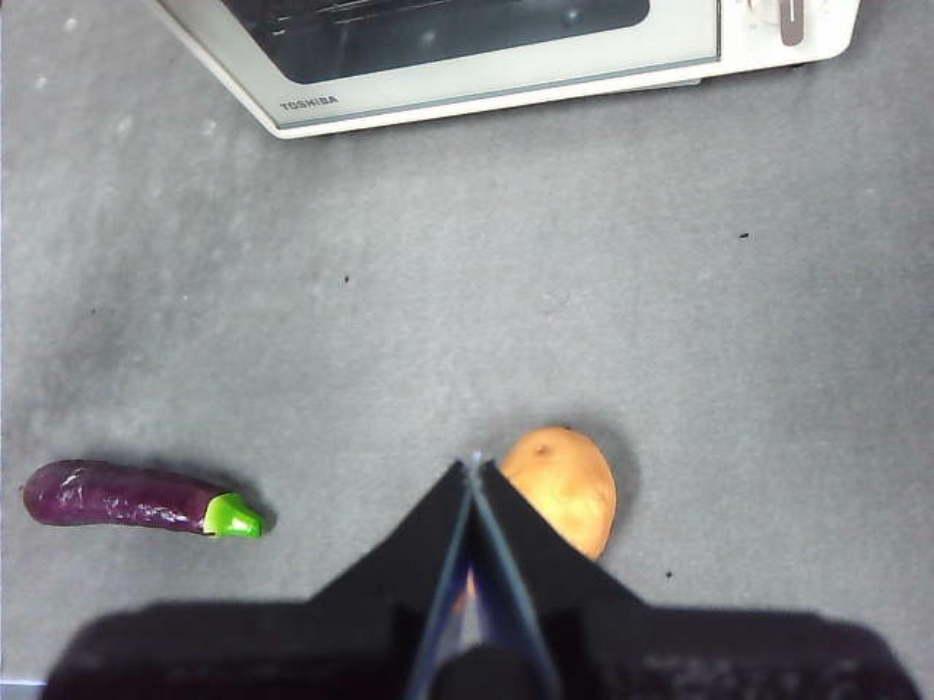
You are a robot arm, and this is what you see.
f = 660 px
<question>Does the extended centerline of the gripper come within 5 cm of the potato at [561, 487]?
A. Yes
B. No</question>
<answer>B</answer>
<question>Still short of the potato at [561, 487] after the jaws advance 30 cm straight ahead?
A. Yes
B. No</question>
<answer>B</answer>
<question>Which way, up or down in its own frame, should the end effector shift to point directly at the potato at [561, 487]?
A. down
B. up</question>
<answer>A</answer>
